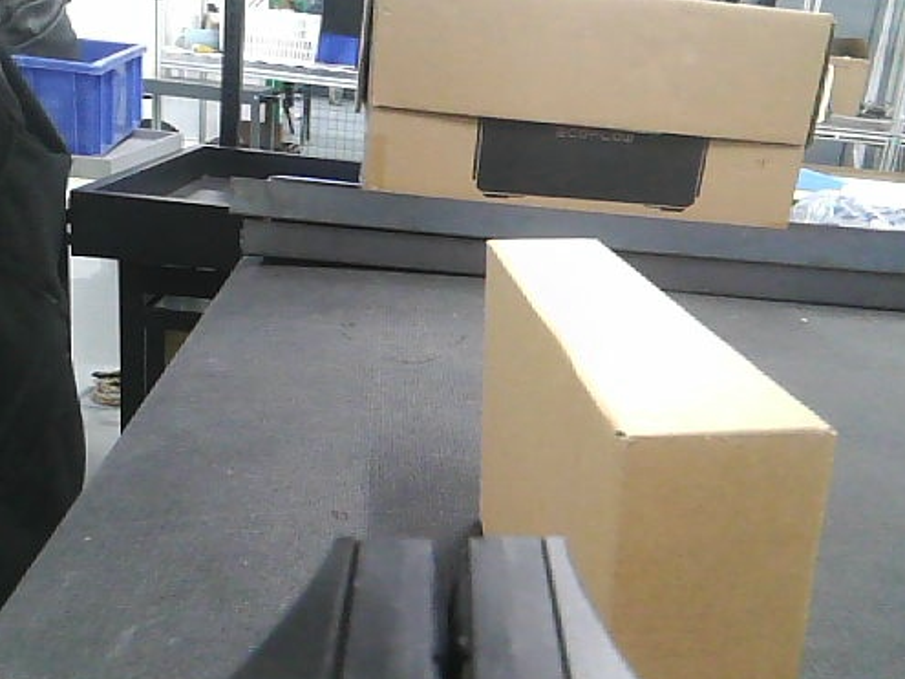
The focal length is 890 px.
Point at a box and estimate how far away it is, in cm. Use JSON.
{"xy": [532, 94], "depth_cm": 90.6}
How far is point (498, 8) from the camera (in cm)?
87.6
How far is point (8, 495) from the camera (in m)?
0.802
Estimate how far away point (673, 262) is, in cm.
94.9
